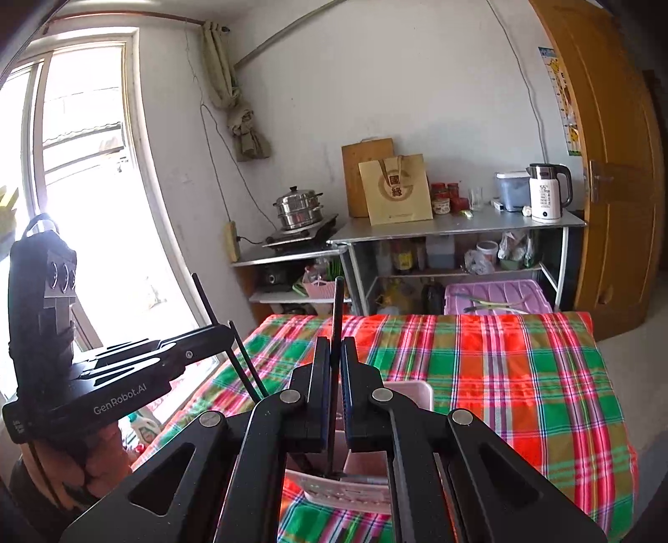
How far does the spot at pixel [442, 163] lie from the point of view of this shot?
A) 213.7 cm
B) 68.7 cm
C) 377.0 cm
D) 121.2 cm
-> D
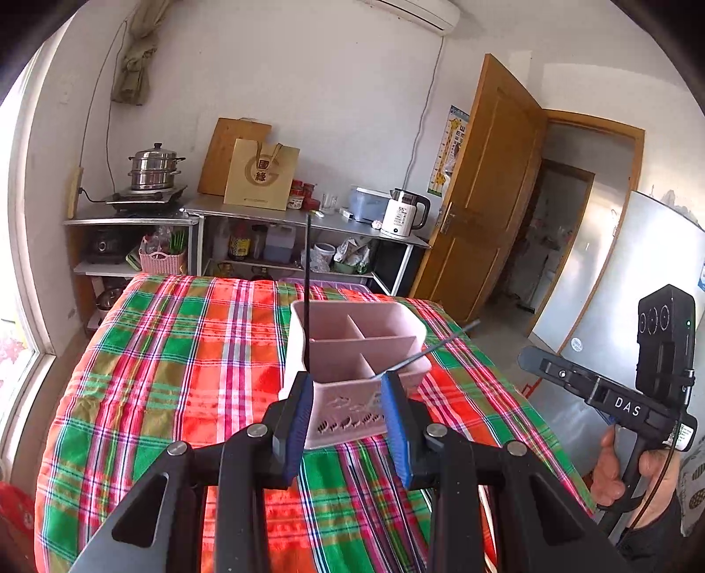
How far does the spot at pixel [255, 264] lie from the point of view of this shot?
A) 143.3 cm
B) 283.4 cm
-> A
